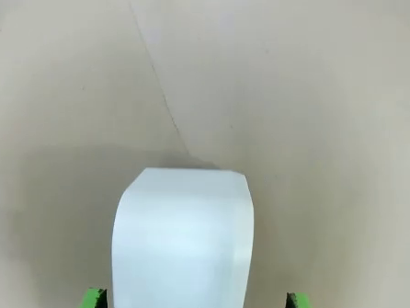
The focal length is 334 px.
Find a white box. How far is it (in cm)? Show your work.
Position in the image: (184, 255)
Edges: (112, 288), (245, 288)
Size in pixels = 245 − 112 = 133 px
Real size ≈ 4.8 cm
Distance = focal length × real size / size in pixels = 334 × 4.8 / 133 = 12.1 cm
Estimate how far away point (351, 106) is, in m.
0.15
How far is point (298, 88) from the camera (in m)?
0.15
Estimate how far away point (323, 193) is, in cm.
17.0
